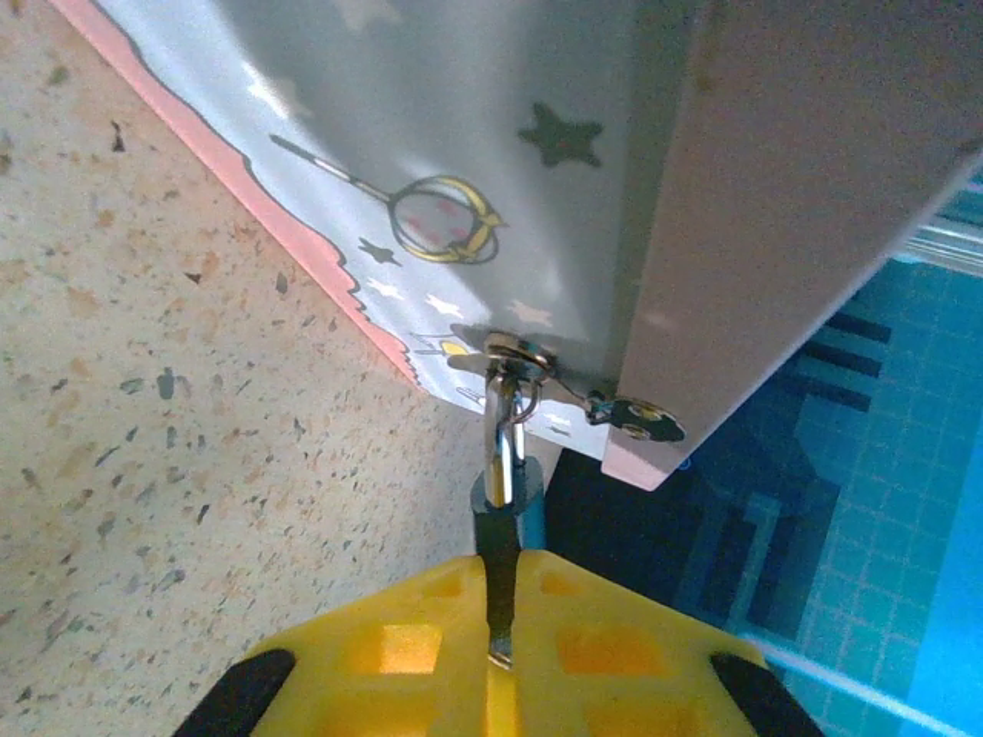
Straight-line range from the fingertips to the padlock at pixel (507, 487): 1.7 cm.
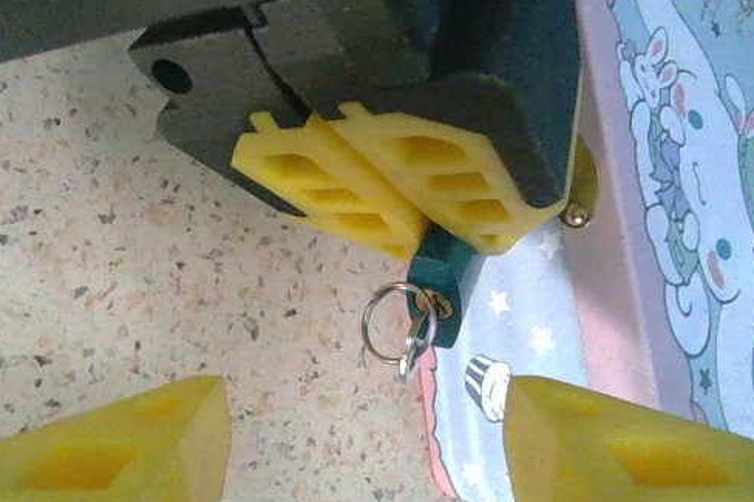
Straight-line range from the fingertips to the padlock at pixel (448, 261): 3.2 cm.
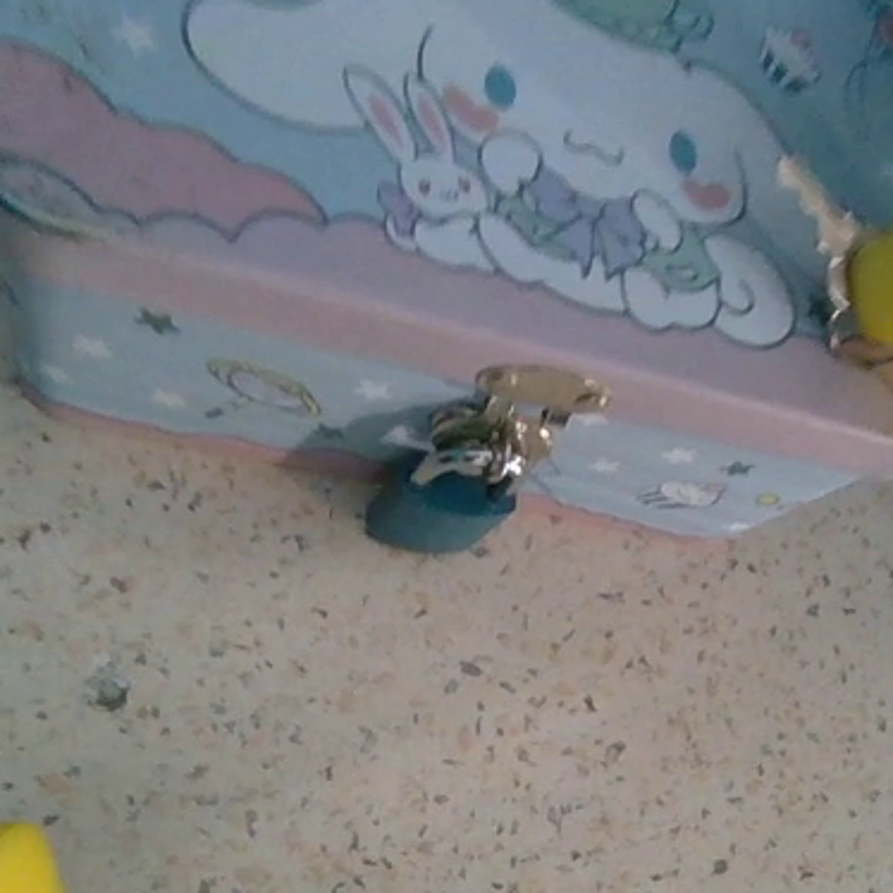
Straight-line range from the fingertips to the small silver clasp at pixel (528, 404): 8.5 cm.
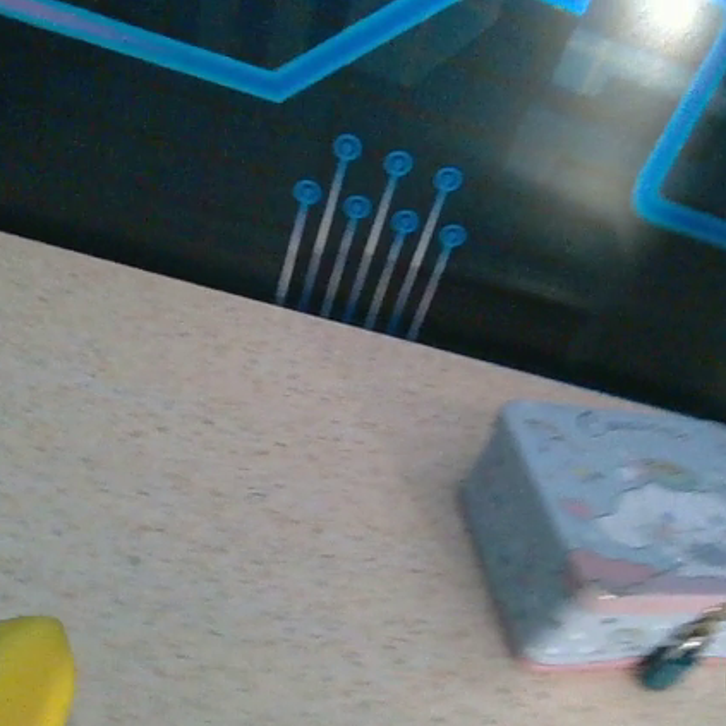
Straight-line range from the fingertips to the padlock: 30.3 cm.
